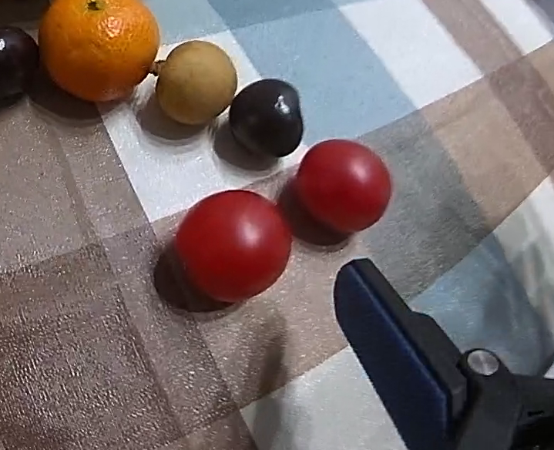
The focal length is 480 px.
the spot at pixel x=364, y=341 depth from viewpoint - 10.9 centimeters
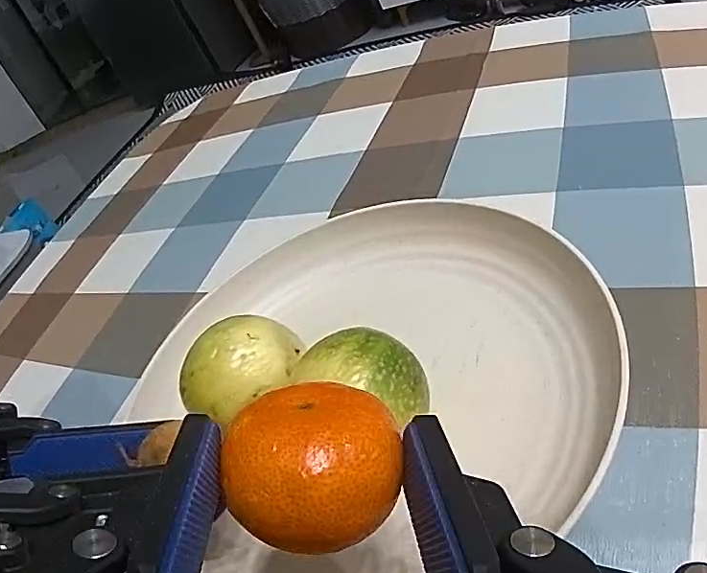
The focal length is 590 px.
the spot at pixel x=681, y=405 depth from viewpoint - 17.5 centimeters
